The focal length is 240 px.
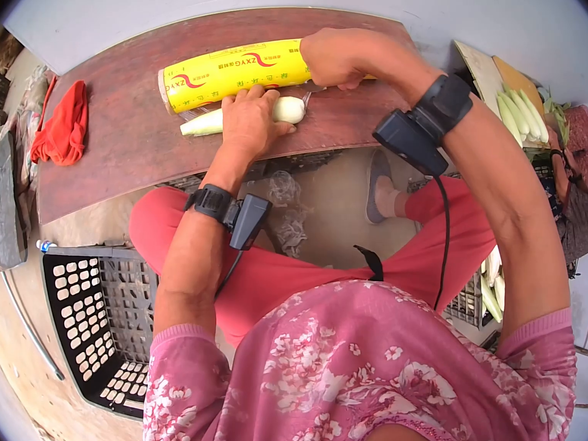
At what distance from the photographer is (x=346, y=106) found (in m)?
0.407

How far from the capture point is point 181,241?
24.9cm

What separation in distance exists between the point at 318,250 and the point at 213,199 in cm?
46.9

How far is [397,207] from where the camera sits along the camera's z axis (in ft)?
1.964

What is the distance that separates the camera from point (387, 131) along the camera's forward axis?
17.7cm

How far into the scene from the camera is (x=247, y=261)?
1.129ft

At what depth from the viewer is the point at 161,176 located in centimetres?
35.2

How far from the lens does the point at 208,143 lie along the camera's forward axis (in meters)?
0.366

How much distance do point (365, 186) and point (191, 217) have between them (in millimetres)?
571

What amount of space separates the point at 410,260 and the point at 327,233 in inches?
13.24

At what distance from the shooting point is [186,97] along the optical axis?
0.977 ft

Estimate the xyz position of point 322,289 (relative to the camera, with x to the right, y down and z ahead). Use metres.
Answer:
(0.041, 0.099, 0.329)

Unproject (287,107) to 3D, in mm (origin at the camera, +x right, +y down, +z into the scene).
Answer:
(-11, -179, 341)

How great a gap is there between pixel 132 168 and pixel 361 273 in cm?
44.4

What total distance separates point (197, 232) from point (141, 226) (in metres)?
0.090

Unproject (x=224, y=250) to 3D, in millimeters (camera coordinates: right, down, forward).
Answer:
(-87, 36, 284)

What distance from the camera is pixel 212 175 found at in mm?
279

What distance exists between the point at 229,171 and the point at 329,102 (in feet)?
0.820
